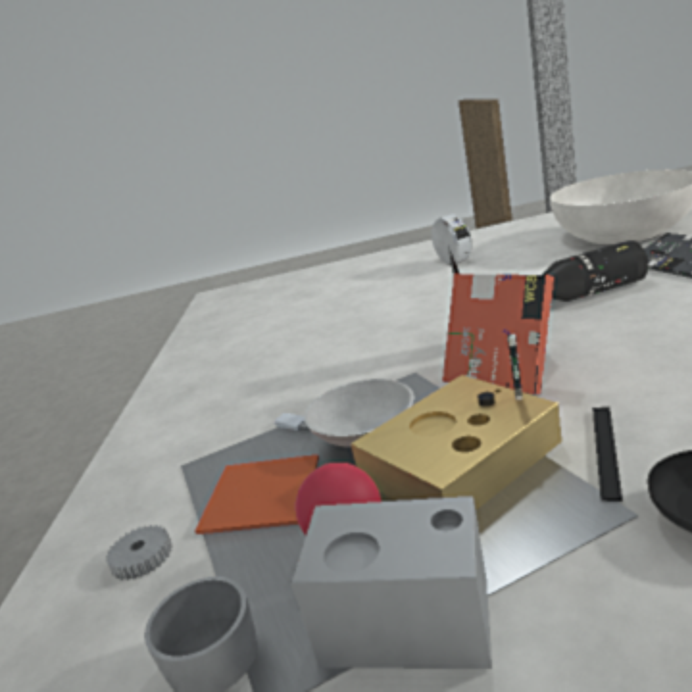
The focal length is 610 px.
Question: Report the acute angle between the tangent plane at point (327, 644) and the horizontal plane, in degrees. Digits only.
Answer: 90

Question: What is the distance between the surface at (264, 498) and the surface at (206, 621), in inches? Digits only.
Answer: 5

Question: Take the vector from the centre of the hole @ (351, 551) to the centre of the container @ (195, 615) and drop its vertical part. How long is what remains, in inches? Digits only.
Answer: 4

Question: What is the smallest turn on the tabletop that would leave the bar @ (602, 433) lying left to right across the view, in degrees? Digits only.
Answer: 72

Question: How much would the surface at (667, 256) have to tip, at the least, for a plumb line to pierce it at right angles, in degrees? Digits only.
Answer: 15

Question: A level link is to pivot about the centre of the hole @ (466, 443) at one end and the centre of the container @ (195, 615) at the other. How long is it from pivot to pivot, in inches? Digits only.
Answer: 10

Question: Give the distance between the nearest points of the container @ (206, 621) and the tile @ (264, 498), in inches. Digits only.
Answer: 4

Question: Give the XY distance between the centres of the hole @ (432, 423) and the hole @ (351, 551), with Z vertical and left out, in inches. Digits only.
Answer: 8

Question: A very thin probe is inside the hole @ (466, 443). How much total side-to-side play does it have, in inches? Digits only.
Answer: 1

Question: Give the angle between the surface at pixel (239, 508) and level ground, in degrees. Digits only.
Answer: 0

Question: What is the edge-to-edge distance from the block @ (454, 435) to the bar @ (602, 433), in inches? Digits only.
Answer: 1

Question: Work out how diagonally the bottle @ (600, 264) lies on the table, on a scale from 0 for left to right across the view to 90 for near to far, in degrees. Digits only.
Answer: 12

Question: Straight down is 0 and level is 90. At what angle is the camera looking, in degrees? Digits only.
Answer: 68

